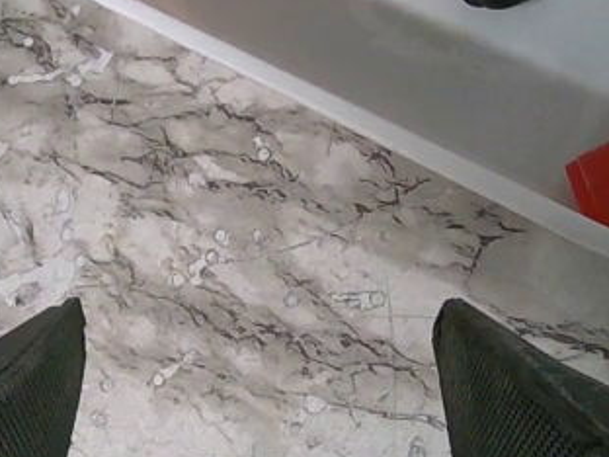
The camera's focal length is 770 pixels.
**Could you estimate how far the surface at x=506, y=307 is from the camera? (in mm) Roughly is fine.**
242 mm

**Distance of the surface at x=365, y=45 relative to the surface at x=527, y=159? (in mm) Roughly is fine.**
66 mm

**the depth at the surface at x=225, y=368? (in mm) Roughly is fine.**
263 mm

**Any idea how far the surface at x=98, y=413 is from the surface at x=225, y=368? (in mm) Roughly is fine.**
51 mm

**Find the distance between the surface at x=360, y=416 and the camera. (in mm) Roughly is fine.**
249 mm

